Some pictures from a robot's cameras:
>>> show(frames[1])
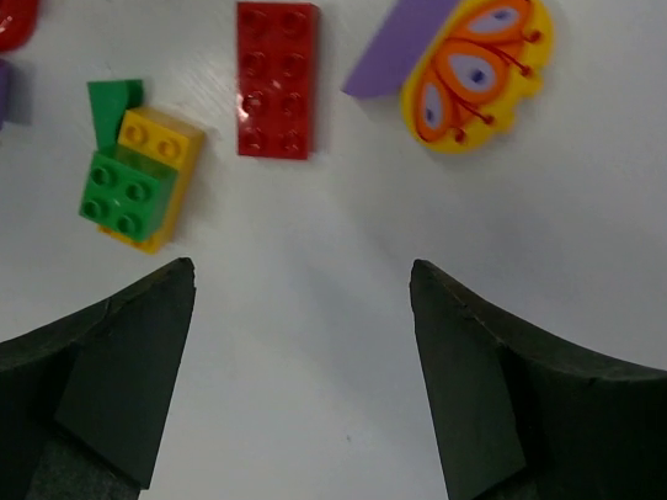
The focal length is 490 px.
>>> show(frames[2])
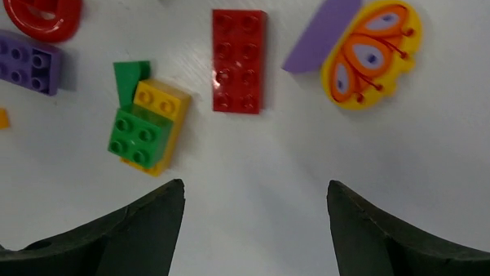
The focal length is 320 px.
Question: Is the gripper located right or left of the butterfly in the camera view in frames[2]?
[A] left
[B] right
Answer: [A]

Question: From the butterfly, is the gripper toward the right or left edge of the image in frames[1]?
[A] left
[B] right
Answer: [A]

